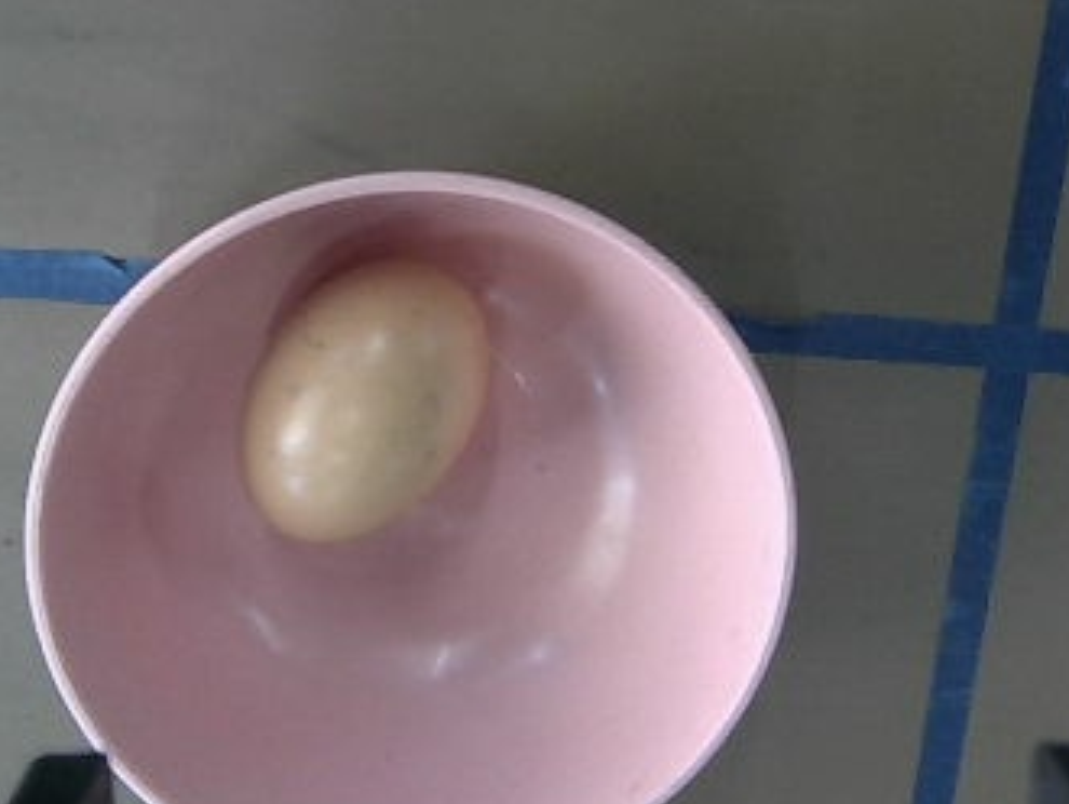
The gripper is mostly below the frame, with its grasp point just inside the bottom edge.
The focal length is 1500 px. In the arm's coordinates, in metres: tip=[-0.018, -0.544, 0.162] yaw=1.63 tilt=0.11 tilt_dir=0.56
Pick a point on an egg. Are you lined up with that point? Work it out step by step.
Egg: at (367, 390)
Going straight down, the gripper lands at: (477, 420)
Gap right in the picture: about -0.021 m
Gap up in the picture: about 0.007 m
Picture right, in the arm's axes = (cos(yaw), sin(yaw)) = (cos(1.63), sin(1.63)) = (-0.059, 0.998)
Picture up, in the arm's axes = (-sin(yaw), cos(yaw)) = (-0.998, -0.059)
Move = gap right * picture right + gap up * picture up = -0.021 * (-0.059, 0.998) + 0.007 * (-0.998, -0.059) = (-0.006, -0.021) m
Target = tip + move = (-0.018, -0.544) + (-0.006, -0.021) = (-0.024, -0.565) m
Distance to move = sqrt((-0.006)^2 + (-0.021)^2) = 0.022 m
Lined up (within 0.02 m)? 0.022 >= 0.02, so no
